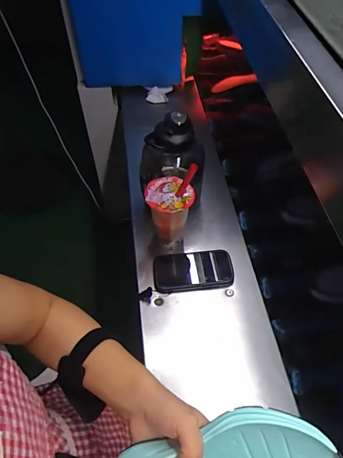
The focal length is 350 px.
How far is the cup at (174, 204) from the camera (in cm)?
67.5
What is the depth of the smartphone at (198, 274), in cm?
71.1
